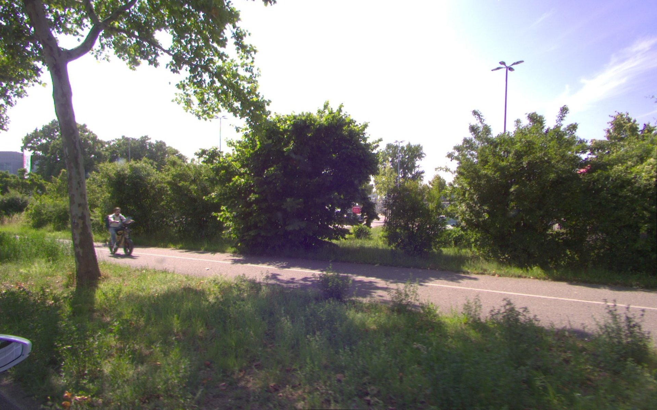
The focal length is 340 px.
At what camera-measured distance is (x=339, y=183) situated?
12504 mm

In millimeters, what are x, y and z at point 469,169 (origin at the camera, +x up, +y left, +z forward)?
(1035, -3674, 8780)

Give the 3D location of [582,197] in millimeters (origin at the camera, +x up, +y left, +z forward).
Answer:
(302, -6045, 8008)

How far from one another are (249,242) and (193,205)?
5.03 m

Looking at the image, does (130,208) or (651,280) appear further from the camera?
(130,208)

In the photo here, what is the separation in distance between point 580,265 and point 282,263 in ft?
25.2

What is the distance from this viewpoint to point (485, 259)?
938cm

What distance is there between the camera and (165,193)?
656 inches

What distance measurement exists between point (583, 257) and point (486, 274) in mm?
2599

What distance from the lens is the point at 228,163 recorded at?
12.4m

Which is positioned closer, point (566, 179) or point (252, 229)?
point (566, 179)

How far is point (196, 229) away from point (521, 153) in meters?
13.5

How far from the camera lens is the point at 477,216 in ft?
29.8

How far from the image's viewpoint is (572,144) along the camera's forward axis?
7.98m

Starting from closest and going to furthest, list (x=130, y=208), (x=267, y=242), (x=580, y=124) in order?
(x=580, y=124) → (x=267, y=242) → (x=130, y=208)

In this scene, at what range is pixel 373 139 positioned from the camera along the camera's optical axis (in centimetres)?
1321

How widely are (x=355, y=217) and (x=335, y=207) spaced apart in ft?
9.41

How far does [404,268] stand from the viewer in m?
8.85

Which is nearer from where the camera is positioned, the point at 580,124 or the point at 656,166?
the point at 656,166

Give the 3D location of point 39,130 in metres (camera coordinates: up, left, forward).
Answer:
(17.53, 65.27, 75.80)

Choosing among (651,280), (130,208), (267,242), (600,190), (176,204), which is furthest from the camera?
(130,208)

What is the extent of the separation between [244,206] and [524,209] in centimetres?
925

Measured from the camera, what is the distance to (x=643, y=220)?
7.20 m
